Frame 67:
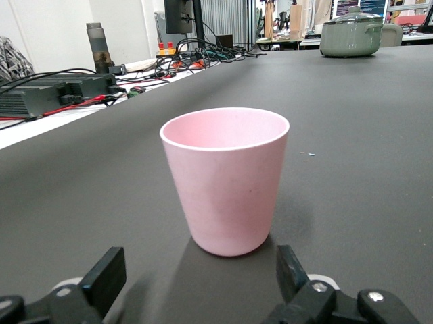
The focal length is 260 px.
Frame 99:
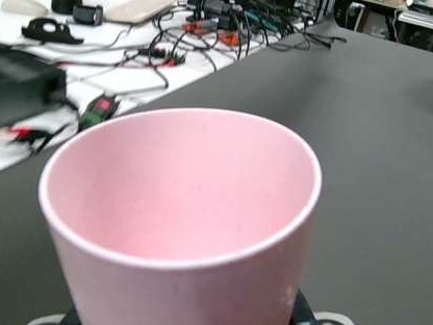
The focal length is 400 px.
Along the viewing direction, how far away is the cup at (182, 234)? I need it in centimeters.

14.7

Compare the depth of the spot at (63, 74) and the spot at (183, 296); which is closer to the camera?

spot at (183, 296)

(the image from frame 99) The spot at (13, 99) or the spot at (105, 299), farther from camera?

spot at (13, 99)

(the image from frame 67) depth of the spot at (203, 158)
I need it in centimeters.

12.8

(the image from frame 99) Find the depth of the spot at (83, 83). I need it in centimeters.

67.0

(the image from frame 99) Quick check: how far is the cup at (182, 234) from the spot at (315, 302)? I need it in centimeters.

23.5

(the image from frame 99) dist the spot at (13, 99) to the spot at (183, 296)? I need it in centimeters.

50.5

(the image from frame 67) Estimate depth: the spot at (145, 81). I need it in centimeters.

92.4

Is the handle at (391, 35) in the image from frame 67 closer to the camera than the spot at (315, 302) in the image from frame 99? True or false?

false

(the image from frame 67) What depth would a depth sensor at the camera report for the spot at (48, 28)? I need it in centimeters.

222.4

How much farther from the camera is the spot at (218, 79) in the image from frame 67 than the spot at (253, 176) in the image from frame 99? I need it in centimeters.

68.8

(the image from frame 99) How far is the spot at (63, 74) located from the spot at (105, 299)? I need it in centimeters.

53.6

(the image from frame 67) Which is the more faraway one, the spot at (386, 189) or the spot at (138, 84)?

spot at (138, 84)

